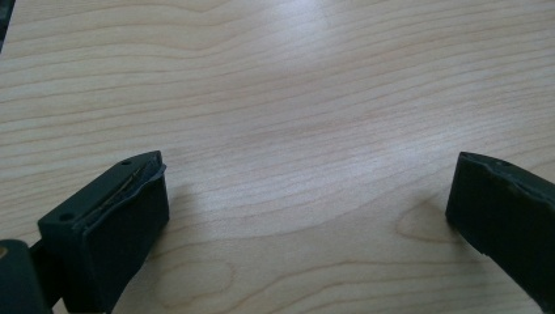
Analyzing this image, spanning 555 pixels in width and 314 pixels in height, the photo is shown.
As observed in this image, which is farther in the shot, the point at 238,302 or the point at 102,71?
the point at 102,71

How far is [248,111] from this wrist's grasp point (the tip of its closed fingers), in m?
0.031

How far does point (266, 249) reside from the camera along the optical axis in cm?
9.6

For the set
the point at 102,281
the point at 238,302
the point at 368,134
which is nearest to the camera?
the point at 102,281

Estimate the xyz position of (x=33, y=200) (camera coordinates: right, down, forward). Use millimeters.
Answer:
(-91, 16, 104)

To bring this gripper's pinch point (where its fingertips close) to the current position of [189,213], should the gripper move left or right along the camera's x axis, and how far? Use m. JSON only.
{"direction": "left", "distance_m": 0.042}

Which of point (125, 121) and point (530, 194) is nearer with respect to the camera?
point (530, 194)

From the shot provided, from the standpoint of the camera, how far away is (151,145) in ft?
0.370

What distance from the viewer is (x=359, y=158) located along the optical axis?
10.9cm

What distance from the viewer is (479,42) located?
0.430 feet

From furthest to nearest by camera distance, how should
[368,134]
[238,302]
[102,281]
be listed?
[368,134] > [238,302] > [102,281]

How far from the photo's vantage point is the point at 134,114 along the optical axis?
0.388ft

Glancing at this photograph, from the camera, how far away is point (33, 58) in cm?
13.2

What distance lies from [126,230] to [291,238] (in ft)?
0.170

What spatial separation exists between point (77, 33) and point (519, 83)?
0.204 metres

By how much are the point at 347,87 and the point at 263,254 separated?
0.077m

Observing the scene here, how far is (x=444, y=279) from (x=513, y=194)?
0.135 feet

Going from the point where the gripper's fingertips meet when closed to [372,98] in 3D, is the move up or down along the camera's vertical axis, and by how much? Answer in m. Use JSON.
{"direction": "up", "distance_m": 0.027}

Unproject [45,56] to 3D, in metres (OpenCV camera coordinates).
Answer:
(-0.109, -0.047, 0.132)

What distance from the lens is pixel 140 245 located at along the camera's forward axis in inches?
2.86

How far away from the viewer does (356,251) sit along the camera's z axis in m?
0.095

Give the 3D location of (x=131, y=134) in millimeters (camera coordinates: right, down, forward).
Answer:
(-59, -9, 115)

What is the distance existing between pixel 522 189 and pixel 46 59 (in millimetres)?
184

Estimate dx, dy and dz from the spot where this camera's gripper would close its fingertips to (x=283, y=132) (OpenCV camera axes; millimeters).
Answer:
(-8, -12, 2)

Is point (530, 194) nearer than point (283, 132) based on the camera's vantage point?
Yes

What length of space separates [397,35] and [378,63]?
0.065 feet

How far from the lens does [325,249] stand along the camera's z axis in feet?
0.315
